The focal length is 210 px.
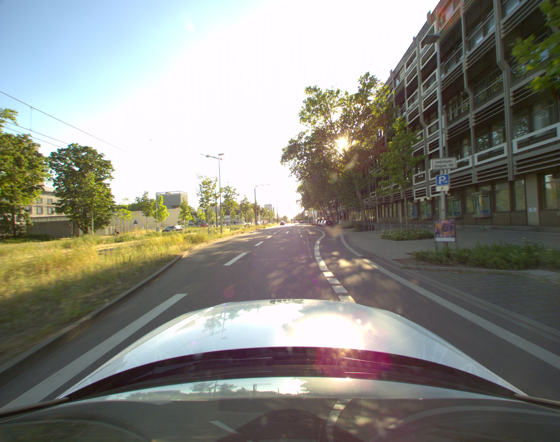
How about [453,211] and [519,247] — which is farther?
[453,211]

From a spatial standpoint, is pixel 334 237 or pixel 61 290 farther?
pixel 334 237

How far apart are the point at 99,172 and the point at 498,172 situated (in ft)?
172

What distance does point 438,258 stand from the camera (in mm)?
6627

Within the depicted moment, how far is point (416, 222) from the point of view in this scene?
78.7 ft

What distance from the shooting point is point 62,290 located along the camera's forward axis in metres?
4.02

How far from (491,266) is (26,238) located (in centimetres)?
4900

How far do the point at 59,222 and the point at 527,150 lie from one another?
63892 millimetres

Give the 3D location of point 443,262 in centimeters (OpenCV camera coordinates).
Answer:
(487, 130, 639)

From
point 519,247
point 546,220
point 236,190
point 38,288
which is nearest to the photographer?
point 38,288

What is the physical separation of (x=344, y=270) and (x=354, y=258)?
2.21 meters

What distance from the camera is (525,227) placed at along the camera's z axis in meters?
12.8

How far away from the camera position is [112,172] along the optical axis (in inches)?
1547

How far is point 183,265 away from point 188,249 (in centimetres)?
477

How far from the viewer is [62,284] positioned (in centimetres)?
477

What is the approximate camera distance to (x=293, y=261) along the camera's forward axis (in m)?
8.09

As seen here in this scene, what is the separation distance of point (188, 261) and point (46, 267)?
160 inches

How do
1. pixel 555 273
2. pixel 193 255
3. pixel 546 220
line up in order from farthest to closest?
1. pixel 546 220
2. pixel 193 255
3. pixel 555 273

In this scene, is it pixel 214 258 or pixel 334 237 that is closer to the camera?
pixel 214 258

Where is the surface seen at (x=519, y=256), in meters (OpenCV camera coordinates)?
(6.14, 0.95, 5.46)

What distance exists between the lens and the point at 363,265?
280 inches

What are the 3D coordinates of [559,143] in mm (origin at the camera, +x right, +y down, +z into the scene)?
(13366, -3639, 10167)

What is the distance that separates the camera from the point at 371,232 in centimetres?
2018
